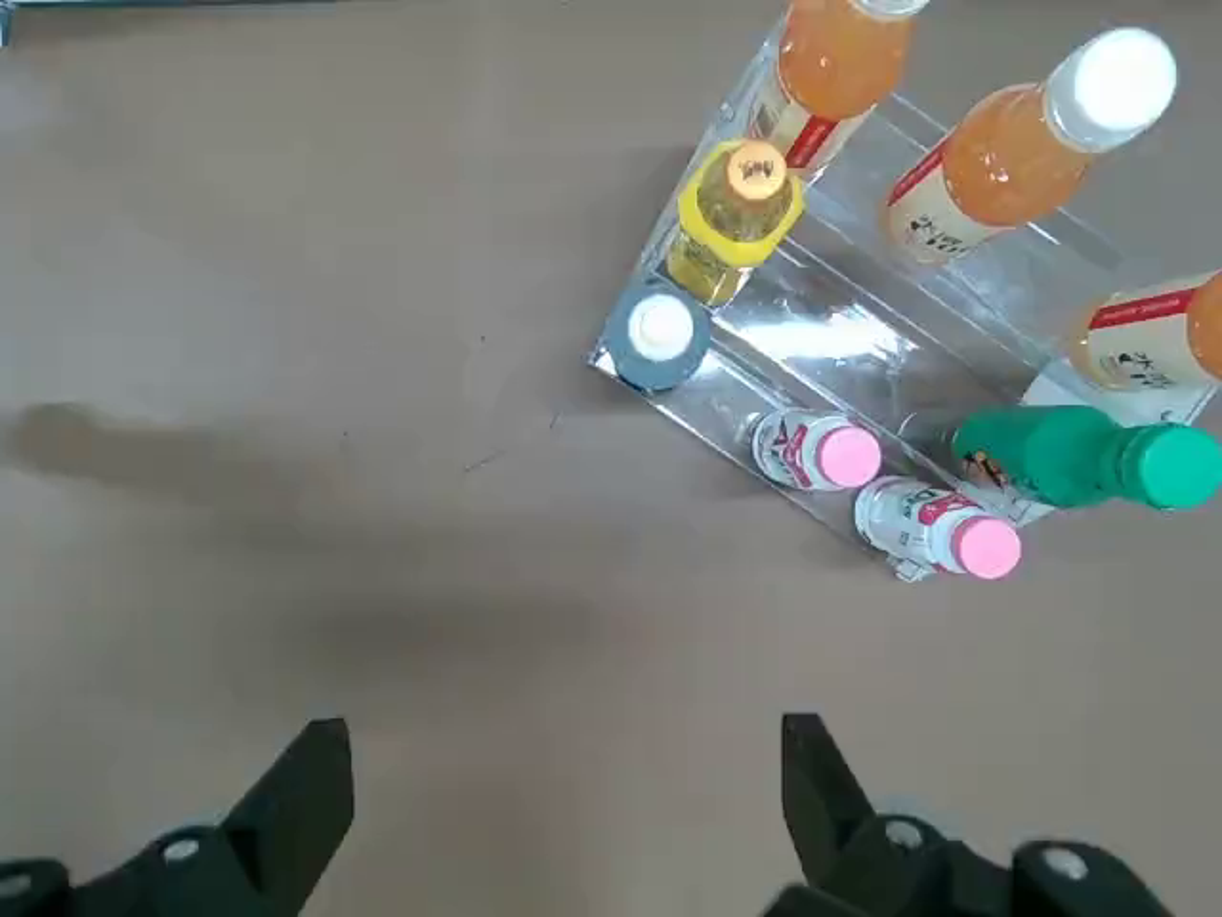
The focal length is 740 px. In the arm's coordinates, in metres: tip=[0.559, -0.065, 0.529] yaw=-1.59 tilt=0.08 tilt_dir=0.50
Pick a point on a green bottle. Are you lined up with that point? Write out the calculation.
Green bottle: pixel (1066, 457)
Where the gripper would land: (629, 495)
Gap right in the image ≈ 0.264 m
Gap up in the image ≈ 0.041 m
Image right, in the arm's axes = (cos(yaw), sin(yaw)) = (cos(-1.59), sin(-1.59)) = (-0.019, -1.000)
Image up, in the arm's axes = (-sin(yaw), cos(yaw)) = (1.000, -0.019)
Move = gap right × image right + gap up × image up = 0.264 × (-0.019, -1.000) + 0.041 × (1.000, -0.019) = (0.036, -0.265) m
New position = tip + move = (0.559, -0.065) + (0.036, -0.265) = (0.595, -0.330) m
Length of the move = √(0.036² + (-0.265)²) = 0.267 m
Lined up (within 0.02 m)? 0.267 ≥ 0.02, so no
